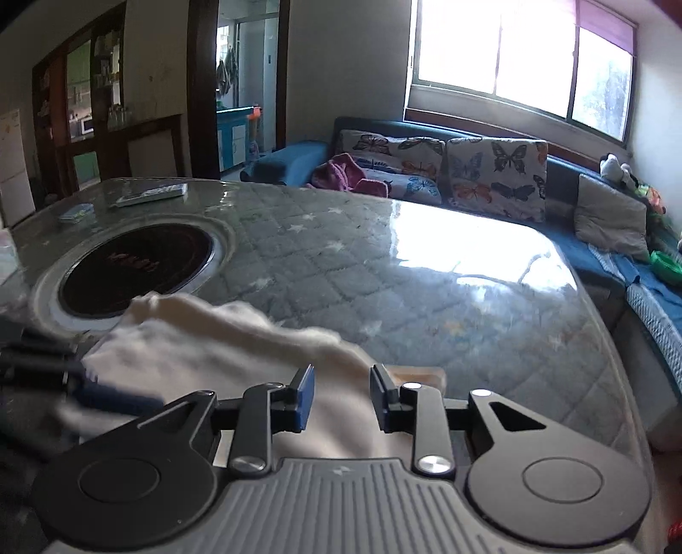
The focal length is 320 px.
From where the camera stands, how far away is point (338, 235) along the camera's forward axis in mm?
420

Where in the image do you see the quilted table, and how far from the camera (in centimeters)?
[468, 272], 36.1 centimeters

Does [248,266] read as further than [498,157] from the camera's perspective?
No

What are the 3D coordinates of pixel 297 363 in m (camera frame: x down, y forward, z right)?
(0.045, 0.206, -0.029)

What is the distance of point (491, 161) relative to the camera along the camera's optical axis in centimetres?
149.2

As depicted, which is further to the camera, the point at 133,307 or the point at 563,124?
the point at 563,124

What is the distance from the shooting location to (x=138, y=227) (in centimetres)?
44.2

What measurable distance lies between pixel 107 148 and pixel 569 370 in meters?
3.35

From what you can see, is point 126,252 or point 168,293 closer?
point 168,293

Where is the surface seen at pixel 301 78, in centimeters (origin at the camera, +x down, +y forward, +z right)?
(-140.8, 169.5, -26.0)

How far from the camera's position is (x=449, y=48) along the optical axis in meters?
1.88

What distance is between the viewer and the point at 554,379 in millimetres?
225

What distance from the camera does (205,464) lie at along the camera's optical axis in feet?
0.18

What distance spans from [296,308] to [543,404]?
23.3cm

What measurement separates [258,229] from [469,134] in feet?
5.75

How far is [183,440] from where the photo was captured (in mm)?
61

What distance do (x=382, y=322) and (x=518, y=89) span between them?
2.76 metres

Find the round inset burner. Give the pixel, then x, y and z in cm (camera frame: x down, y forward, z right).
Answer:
(137, 269), at (-3.3, 34.2, -26.1)

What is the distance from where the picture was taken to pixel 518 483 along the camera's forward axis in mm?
48
